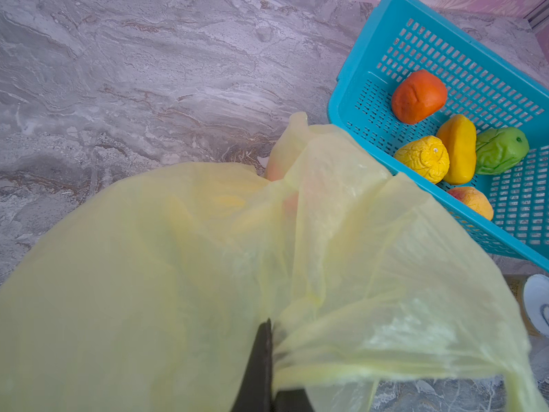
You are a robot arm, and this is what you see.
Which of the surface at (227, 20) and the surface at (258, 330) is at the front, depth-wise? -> From the camera's viewpoint, the closer of the surface at (227, 20) and the surface at (258, 330) is the surface at (258, 330).
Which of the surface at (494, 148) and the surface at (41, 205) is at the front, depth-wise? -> From the camera's viewpoint, the closer of the surface at (494, 148) and the surface at (41, 205) is the surface at (41, 205).
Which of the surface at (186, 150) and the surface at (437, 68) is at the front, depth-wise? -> From the camera's viewpoint, the closer of the surface at (186, 150) and the surface at (437, 68) is the surface at (186, 150).
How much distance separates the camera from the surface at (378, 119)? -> The camera is separated from the surface at (378, 119) by 15.8 inches.
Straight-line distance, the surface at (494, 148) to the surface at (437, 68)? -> The actual distance between the surface at (494, 148) and the surface at (437, 68) is close to 5.9 inches.
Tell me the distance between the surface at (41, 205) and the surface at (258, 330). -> The distance of the surface at (41, 205) from the surface at (258, 330) is about 12.8 inches.
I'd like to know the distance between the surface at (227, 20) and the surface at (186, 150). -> Measured in 3D, the distance from the surface at (227, 20) to the surface at (186, 150) is 9.2 inches.
